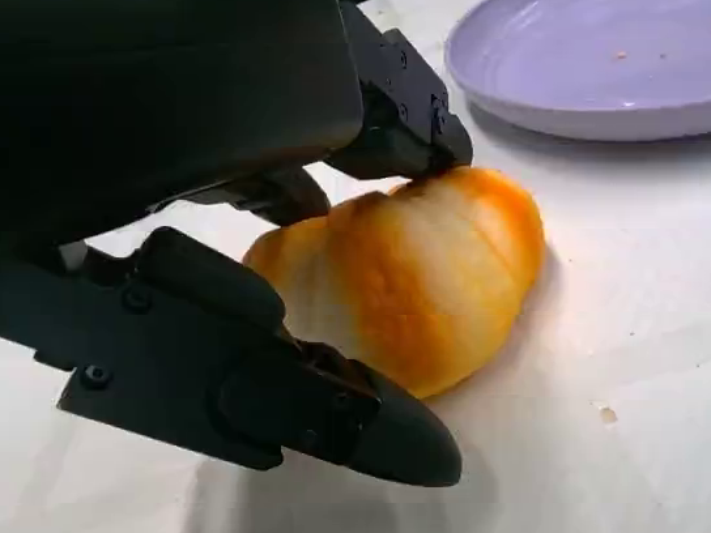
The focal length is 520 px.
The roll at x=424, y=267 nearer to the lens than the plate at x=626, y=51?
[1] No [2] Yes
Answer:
[2]
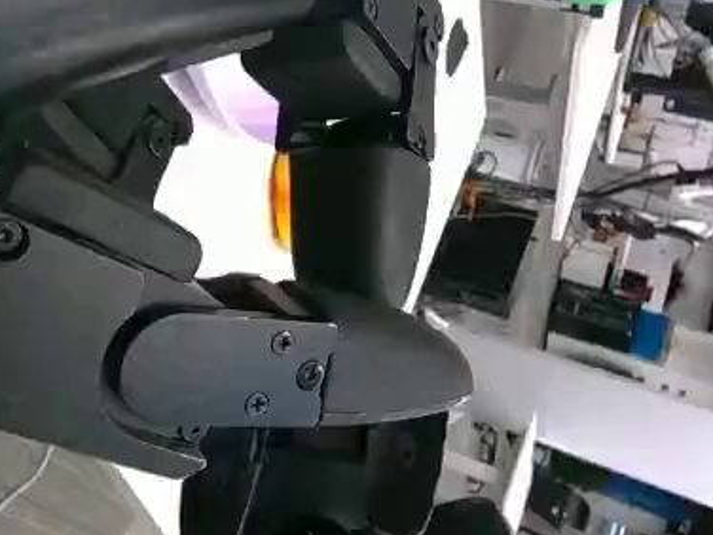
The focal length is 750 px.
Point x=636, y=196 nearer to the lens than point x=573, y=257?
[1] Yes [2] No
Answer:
[1]
